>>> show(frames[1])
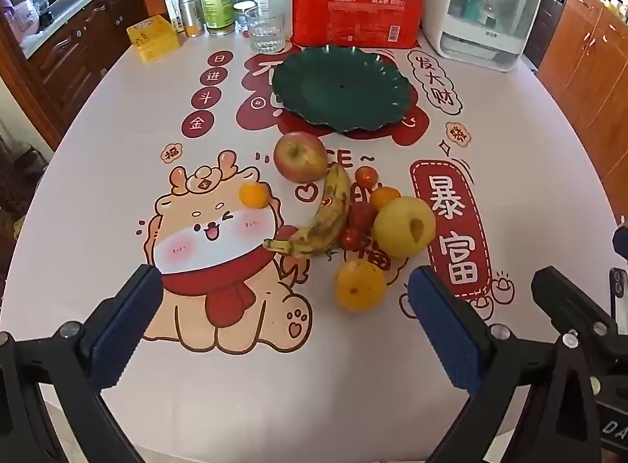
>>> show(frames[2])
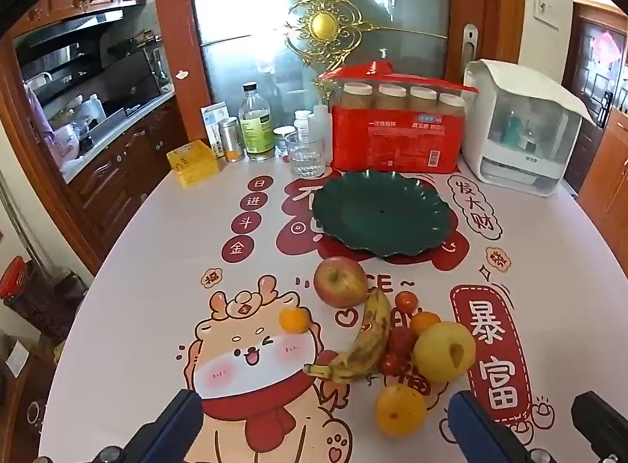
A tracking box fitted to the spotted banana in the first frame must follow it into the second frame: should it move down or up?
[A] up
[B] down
[B] down
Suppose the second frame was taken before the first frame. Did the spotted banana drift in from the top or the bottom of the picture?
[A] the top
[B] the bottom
[B] the bottom
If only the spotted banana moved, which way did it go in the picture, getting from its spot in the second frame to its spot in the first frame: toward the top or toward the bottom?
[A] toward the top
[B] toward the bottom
[A] toward the top
